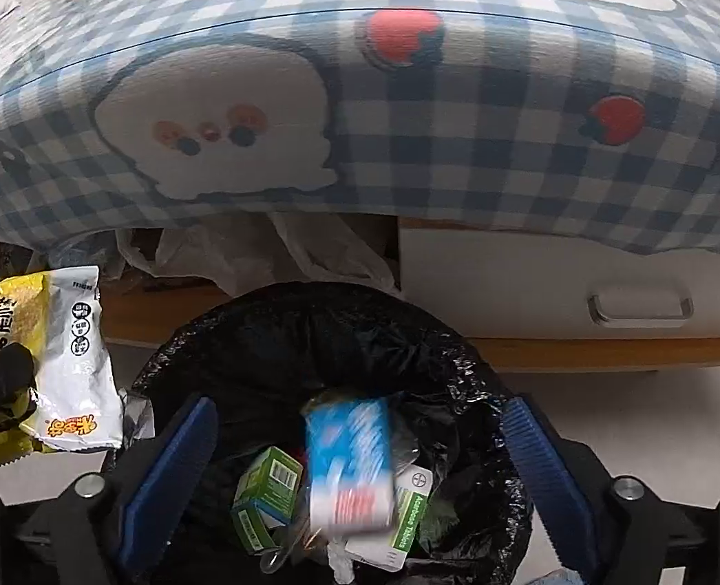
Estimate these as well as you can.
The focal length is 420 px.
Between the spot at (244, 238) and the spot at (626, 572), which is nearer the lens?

the spot at (626, 572)

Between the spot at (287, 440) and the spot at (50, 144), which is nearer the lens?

the spot at (50, 144)

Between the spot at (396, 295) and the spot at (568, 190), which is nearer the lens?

the spot at (568, 190)

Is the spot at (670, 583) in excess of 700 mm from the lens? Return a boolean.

false

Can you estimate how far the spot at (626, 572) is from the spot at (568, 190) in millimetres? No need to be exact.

145 mm

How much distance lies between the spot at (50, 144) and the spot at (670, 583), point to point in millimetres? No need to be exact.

741 mm

